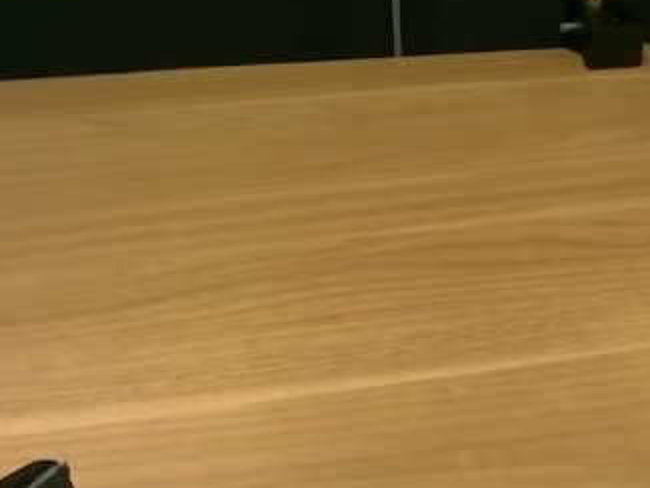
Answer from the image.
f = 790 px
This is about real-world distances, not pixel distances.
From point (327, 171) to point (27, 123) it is 21 cm.
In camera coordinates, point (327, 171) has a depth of 46 cm.
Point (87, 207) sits 44 cm from the camera.
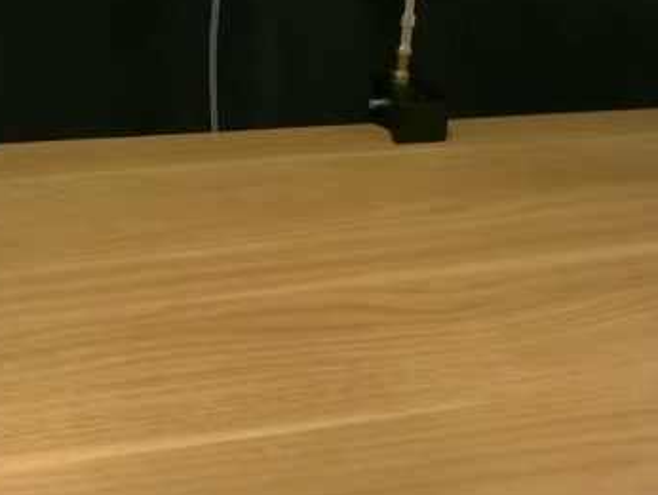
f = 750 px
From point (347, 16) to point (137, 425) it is 47 cm.
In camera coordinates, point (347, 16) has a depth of 68 cm.
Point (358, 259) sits 45 cm from the camera.
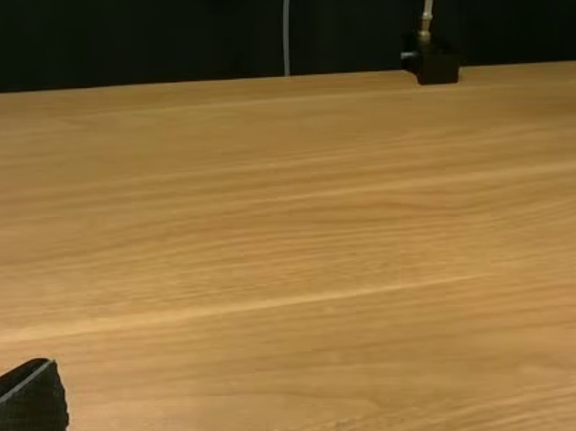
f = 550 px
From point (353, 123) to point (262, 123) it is 8 cm.
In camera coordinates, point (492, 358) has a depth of 28 cm.
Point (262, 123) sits 51 cm from the camera.
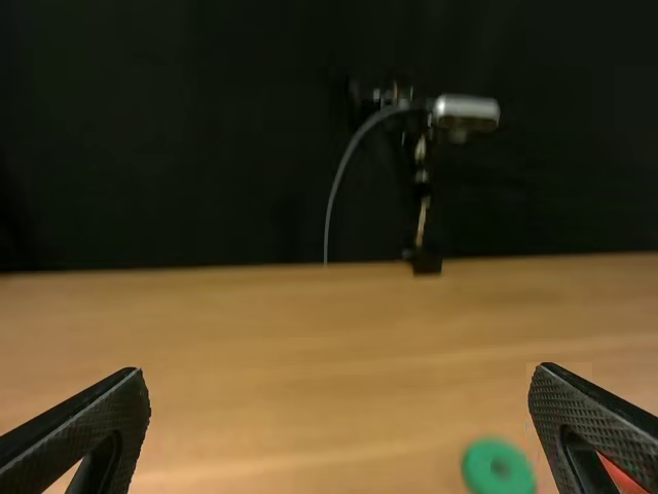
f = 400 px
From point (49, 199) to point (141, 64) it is 26 cm.
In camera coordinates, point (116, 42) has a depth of 55 cm.
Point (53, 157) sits 60 cm from the camera.
